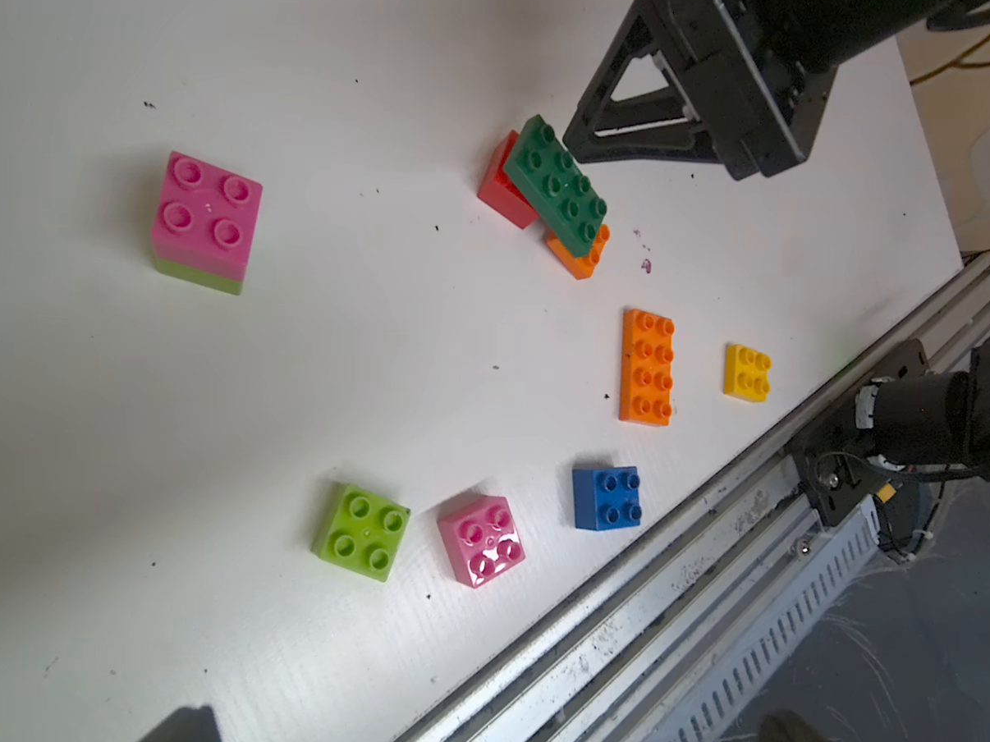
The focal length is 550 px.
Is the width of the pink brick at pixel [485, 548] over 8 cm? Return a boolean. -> false
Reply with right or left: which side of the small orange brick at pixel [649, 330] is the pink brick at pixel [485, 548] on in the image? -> left
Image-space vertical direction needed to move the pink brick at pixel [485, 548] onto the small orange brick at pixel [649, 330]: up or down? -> up
